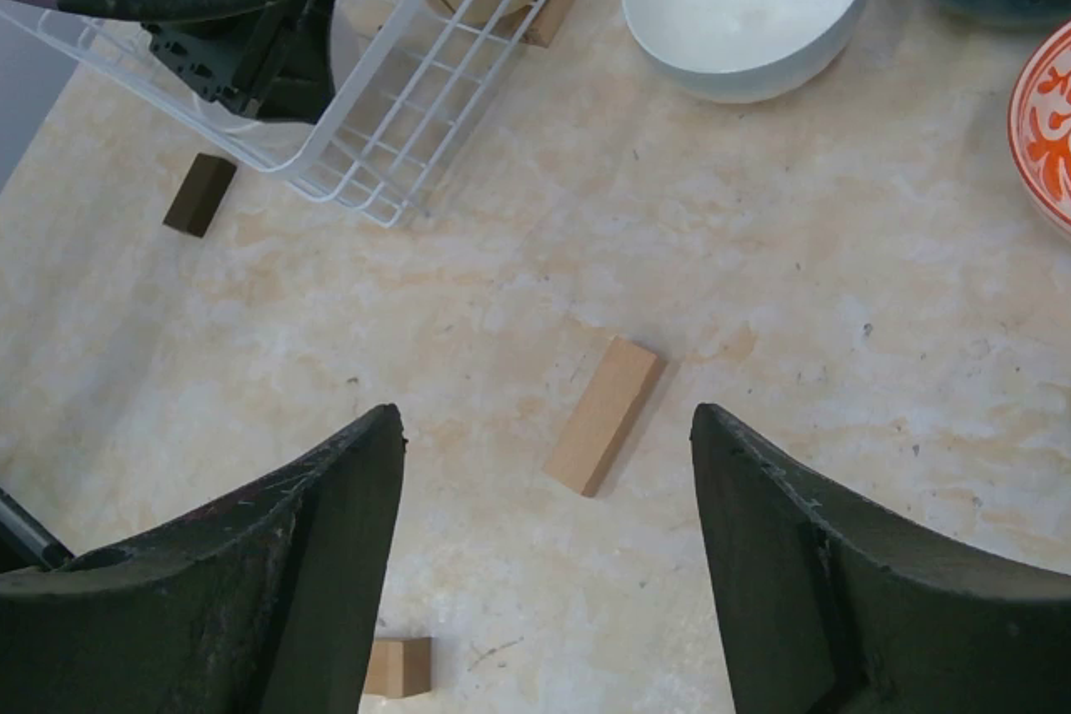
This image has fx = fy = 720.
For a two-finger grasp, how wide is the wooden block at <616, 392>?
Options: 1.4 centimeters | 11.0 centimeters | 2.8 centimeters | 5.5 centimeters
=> 2.8 centimeters
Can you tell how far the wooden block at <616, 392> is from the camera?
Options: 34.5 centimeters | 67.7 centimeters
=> 34.5 centimeters
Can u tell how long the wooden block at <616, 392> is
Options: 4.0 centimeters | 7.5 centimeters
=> 7.5 centimeters
